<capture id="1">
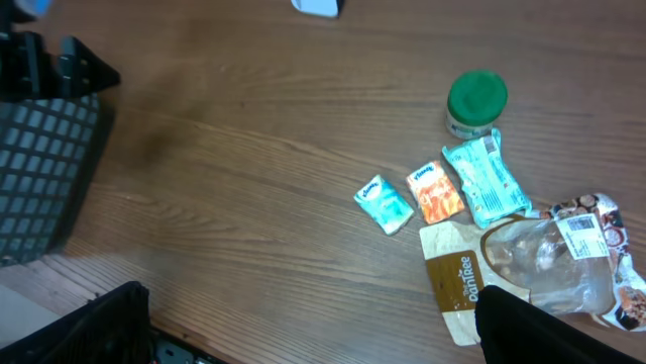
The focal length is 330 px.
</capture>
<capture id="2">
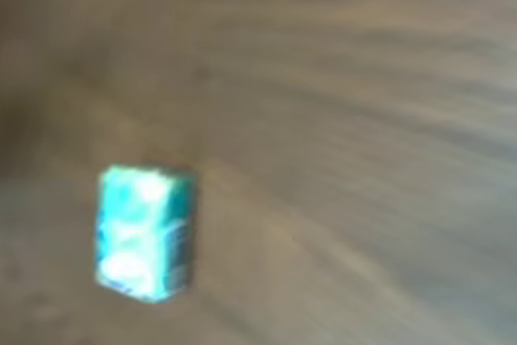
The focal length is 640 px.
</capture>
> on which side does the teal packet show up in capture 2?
Left
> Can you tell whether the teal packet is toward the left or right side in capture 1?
Right
